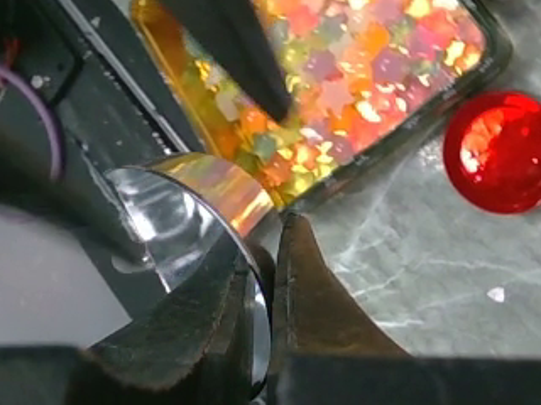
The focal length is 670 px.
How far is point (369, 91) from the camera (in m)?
0.388
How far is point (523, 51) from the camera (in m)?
0.356
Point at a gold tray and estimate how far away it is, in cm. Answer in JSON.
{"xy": [357, 34], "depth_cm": 39.1}
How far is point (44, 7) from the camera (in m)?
0.527
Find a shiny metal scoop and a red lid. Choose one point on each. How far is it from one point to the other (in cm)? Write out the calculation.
Shiny metal scoop: pixel (183, 220), depth ≈ 13.7 cm
Red lid: pixel (506, 152), depth ≈ 35.5 cm
Offset in the image plane ≈ 13.7 cm
Depth offset = 35.5 − 13.7 = 21.8 cm
Total distance = √(offset in the image plane² + depth offset²) = √(13.7² + 21.8²) = 25.7 cm
